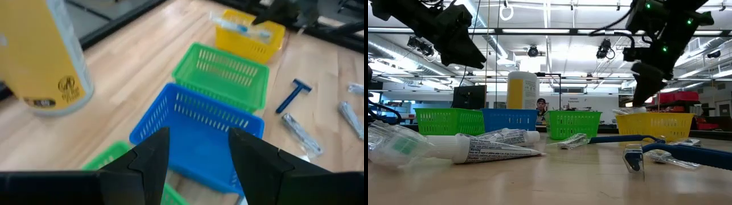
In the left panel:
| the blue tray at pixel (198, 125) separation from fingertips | 198mm. |
